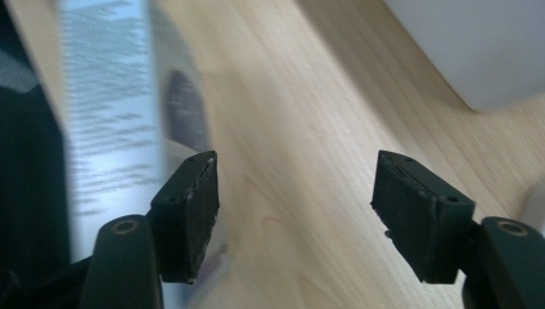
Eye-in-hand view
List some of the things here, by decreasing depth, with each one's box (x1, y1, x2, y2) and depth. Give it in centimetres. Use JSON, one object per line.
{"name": "white plastic container", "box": [521, 183, 545, 236], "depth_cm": 16.8}
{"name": "white box", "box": [58, 0, 228, 308], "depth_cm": 10.8}

